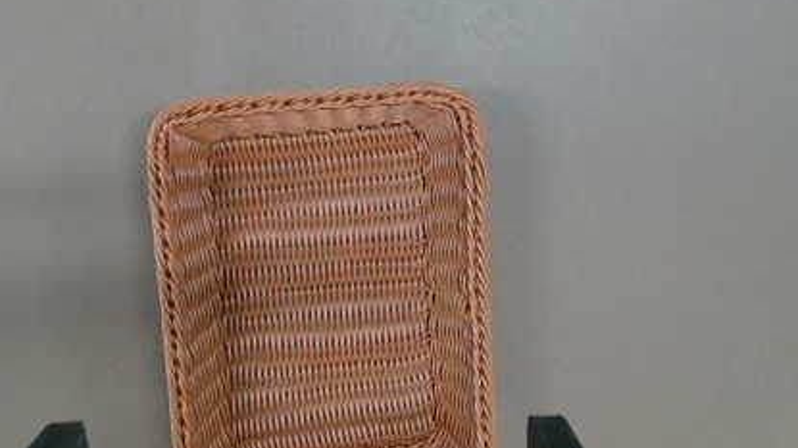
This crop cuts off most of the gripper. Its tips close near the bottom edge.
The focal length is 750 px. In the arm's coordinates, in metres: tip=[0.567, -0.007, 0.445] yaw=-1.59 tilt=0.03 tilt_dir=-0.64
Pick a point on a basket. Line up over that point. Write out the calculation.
Basket: at (322, 214)
Spot straight below the gripper: (331, 184)
Error right in the image ~ -0.008 m
Error up in the image ~ -0.024 m
Image right, in the arm's axes = (cos(yaw), sin(yaw)) = (cos(-1.59), sin(-1.59)) = (-0.019, -1.000)
Image up, in the arm's axes = (-sin(yaw), cos(yaw)) = (1.000, -0.019)
Move = error right * image right + error up * image up = -0.008 * (-0.019, -1.000) + (-0.024) * (1.000, -0.019) = (-0.024, 0.008) m
New position = tip + move = (0.567, -0.007) + (-0.024, 0.008) = (0.543, 0.001) m
Length of the move = sqrt((-0.024)**2 + 0.008**2) = 0.025 m
Lined up to begin with (within 0.02 m)? 0.025 >= 0.02, so no
